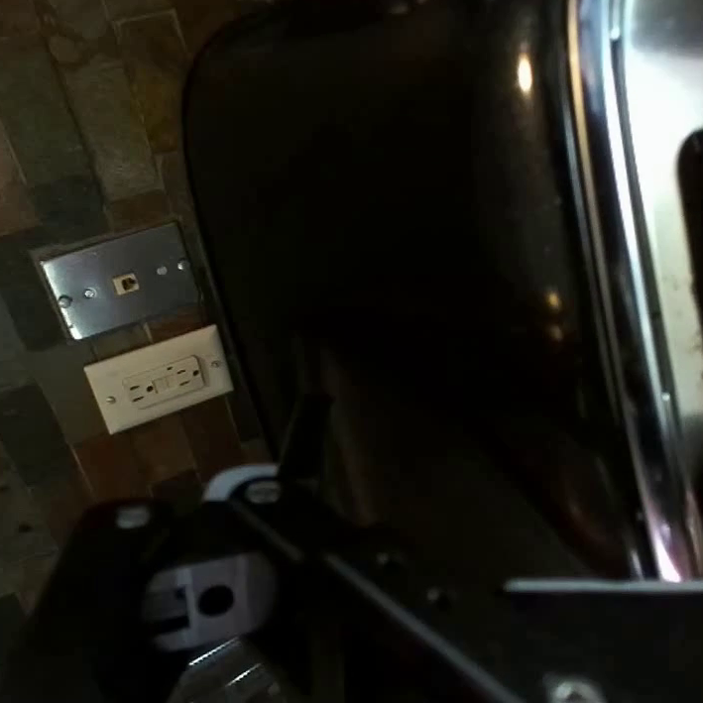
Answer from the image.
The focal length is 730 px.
In the picture, is moving to the outlet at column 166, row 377 from the centre a move away from or towards the left edge?

towards

If a hand at the photo's centre retreats from the metal plate at column 139, row 263, does it go right or left?

right

